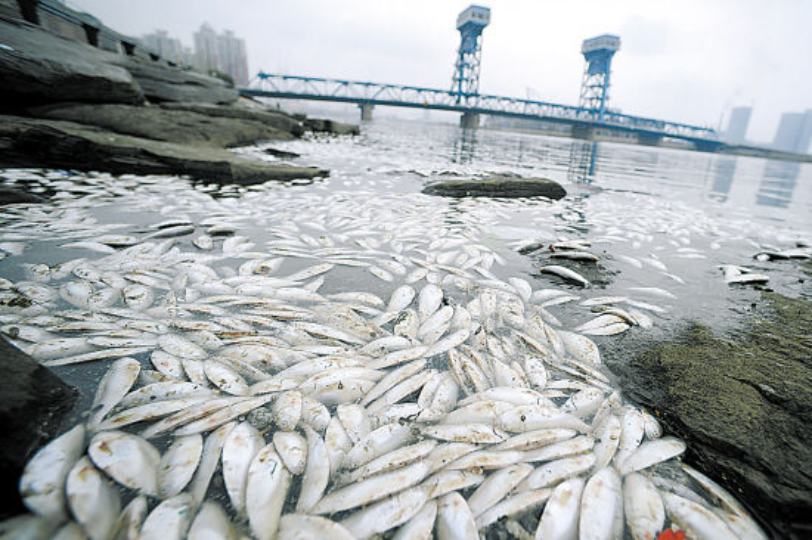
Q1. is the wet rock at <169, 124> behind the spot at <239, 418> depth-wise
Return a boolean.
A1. True

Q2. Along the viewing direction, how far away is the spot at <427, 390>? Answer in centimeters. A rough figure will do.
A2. 108 cm.

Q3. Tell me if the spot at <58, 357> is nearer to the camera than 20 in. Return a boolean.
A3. False

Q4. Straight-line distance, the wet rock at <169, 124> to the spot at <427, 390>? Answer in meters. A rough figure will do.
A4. 3.17 m.

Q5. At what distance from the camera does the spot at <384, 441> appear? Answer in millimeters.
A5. 988 mm.

